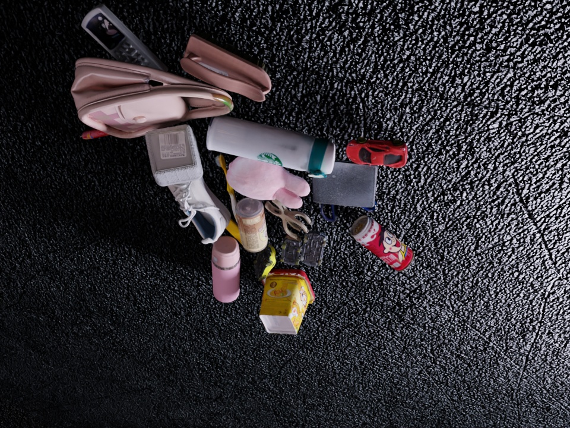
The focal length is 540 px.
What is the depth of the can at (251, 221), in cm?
114.0
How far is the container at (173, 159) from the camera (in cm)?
96.8
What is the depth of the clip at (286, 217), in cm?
112.7
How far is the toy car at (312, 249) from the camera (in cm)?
117.1
